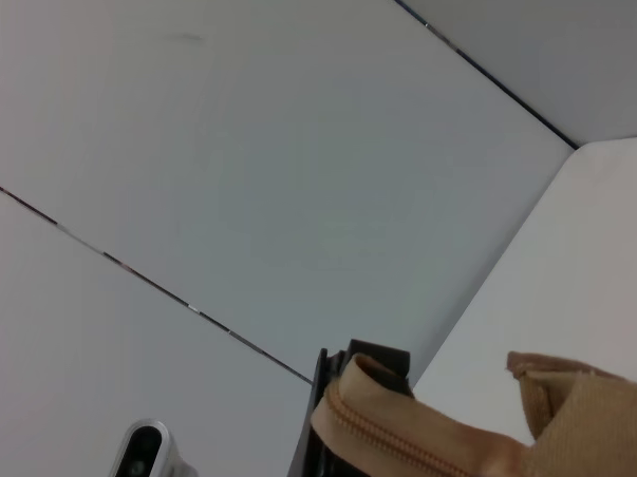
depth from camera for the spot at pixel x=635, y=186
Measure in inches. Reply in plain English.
The distance from the camera to the spot at pixel x=635, y=186 is 23.6 in.
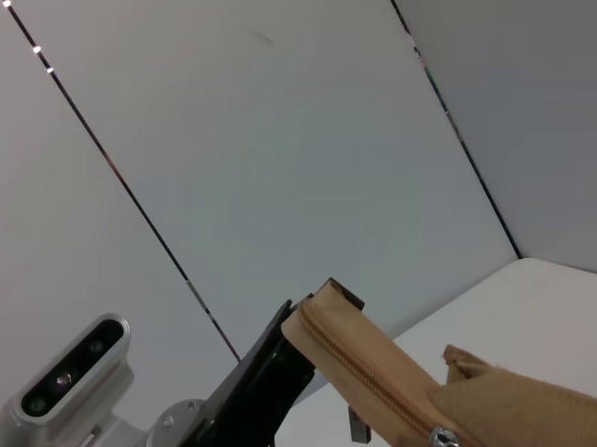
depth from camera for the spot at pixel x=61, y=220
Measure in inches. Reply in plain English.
The distance from the camera to the spot at pixel x=61, y=220 is 27.4 in.
